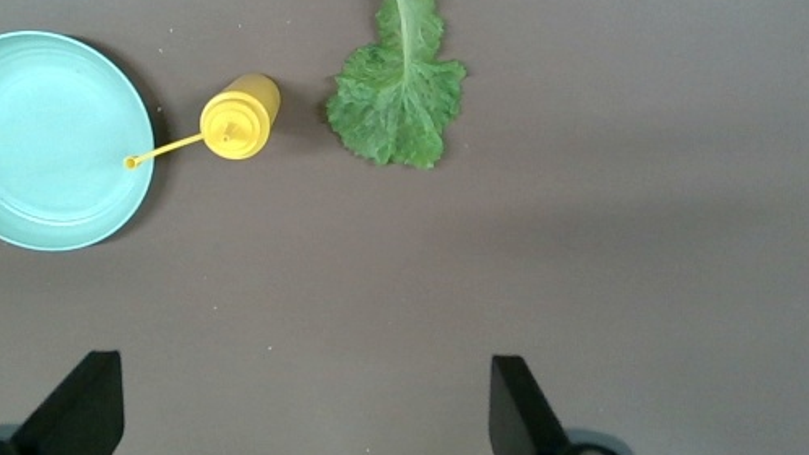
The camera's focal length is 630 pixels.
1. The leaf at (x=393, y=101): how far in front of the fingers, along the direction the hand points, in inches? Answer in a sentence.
For the fingertips to be even with the leaf at (x=393, y=101), the arm must advance 15.5 in.
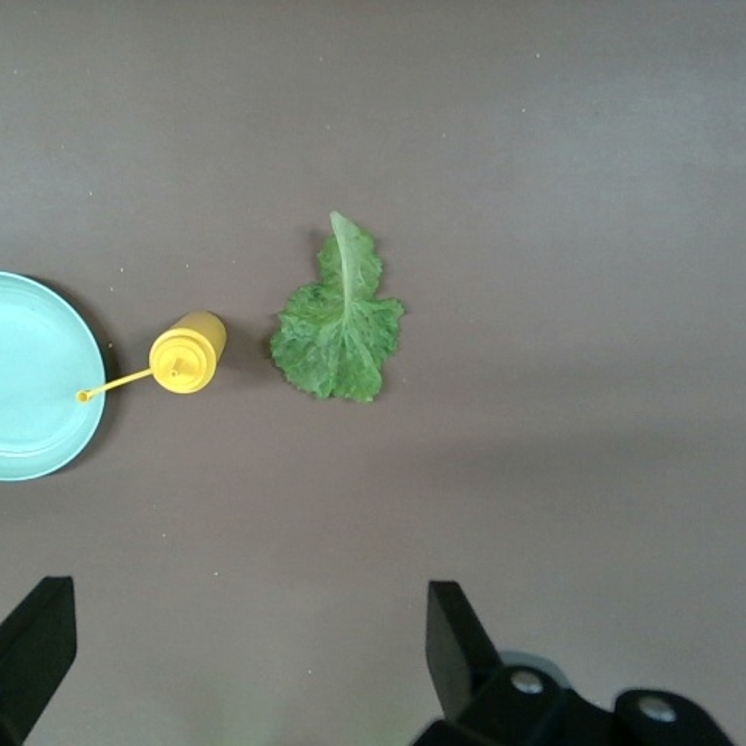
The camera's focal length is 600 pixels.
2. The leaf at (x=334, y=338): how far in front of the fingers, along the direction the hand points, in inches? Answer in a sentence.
For the fingertips to be even with the leaf at (x=334, y=338), the arm must advance 15.5 in.
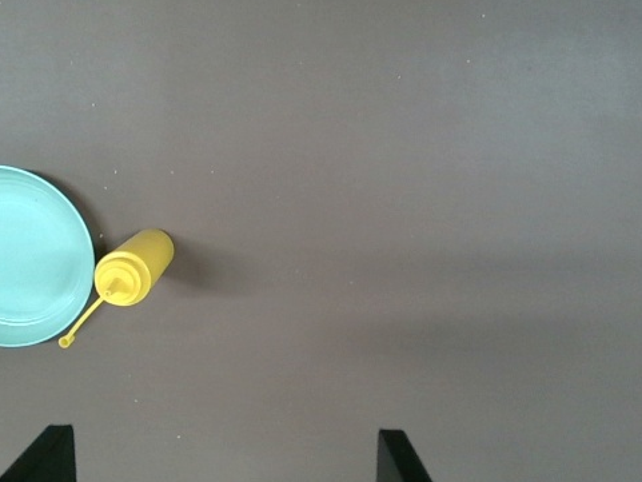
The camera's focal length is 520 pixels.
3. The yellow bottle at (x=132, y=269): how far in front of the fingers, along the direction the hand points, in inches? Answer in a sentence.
For the fingertips to be even with the yellow bottle at (x=132, y=269), the arm must advance 10.5 in.
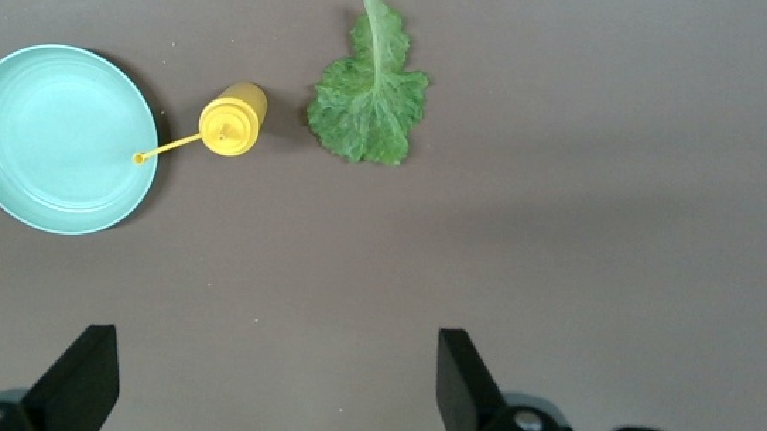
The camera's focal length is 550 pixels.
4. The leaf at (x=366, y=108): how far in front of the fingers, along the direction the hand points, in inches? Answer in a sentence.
For the fingertips to be even with the leaf at (x=366, y=108), the arm must advance 15.5 in.
